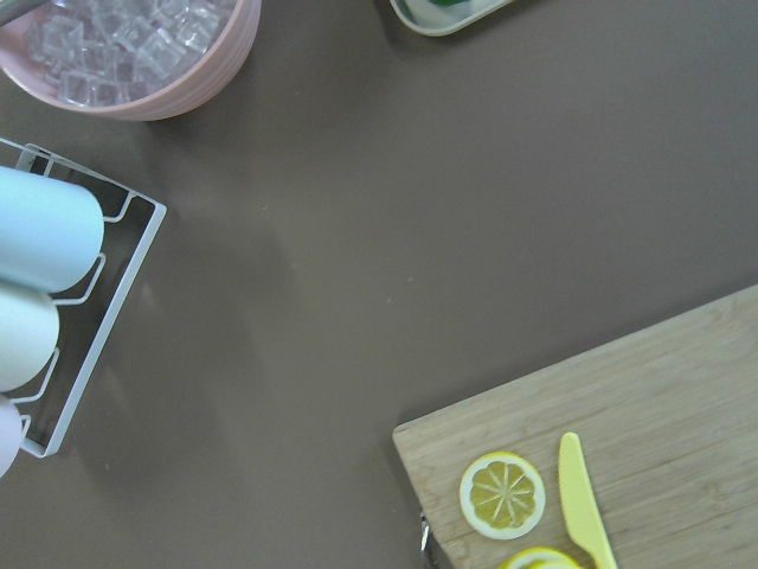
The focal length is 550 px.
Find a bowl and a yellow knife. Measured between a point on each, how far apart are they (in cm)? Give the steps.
Bowl: pixel (219, 64), depth ≈ 36.5 cm
Yellow knife: pixel (585, 528), depth ≈ 36.6 cm
Offset in the image plane ≈ 39.2 cm
Depth offset = 36.6 - 36.5 = 0.1 cm
Total distance = √(offset in the image plane² + depth offset²) = √(39.2² + 0.1²) = 39.2 cm
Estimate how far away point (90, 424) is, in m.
0.44
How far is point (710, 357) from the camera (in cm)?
36.8
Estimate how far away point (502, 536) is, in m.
0.37
